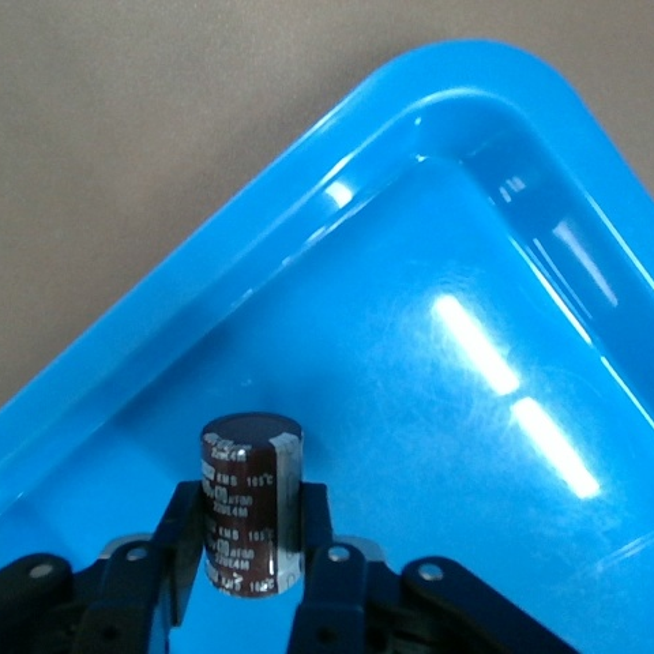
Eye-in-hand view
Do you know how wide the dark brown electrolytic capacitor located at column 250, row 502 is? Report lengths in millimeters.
roughly 26 millimeters
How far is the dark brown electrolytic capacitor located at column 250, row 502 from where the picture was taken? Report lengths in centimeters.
roughly 13.9 centimeters
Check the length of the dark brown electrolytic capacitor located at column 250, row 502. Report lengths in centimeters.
roughly 5.0 centimeters
